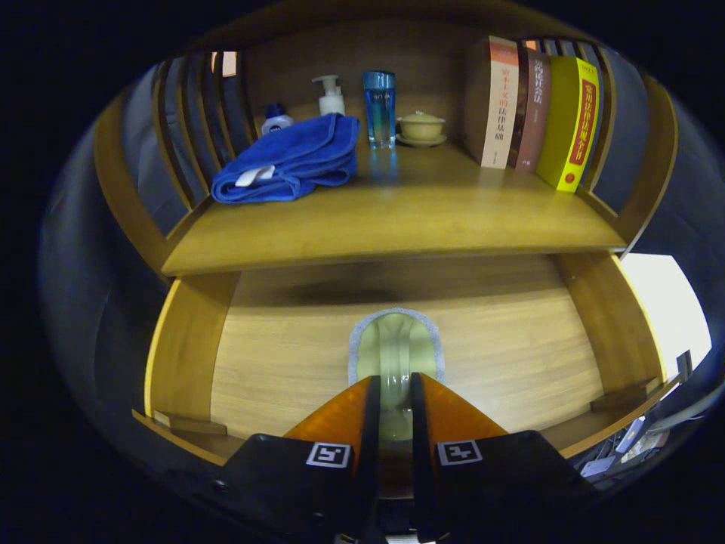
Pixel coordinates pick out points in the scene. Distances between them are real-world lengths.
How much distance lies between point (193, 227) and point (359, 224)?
0.241m

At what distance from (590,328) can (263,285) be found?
19.39 inches

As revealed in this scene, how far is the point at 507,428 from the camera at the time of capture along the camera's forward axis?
0.182 metres

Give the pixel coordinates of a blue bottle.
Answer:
(379, 108)

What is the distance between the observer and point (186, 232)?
0.272 meters

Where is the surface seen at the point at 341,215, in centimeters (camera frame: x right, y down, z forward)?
(-2.2, -6.4, 24.1)

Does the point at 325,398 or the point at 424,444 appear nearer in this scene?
the point at 424,444

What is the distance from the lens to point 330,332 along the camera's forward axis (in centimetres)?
30.1

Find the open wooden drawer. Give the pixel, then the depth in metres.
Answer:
(264, 363), 0.279 metres

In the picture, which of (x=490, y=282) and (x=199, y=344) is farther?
(x=490, y=282)

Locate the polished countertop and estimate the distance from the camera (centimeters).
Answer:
(393, 219), 22.7 centimeters

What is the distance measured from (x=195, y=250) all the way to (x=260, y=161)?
0.147 m

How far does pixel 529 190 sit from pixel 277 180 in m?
0.317

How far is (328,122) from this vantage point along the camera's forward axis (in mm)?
272

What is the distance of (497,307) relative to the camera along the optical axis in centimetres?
28.9

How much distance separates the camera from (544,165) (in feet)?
0.880

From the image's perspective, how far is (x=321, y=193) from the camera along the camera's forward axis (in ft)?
0.927

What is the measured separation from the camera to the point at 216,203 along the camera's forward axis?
0.319m

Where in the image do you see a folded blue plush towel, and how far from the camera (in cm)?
(291,160), 26.0 cm

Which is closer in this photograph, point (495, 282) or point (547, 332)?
point (547, 332)

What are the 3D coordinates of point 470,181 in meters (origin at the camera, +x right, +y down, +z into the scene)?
(0.135, -0.136, 0.277)
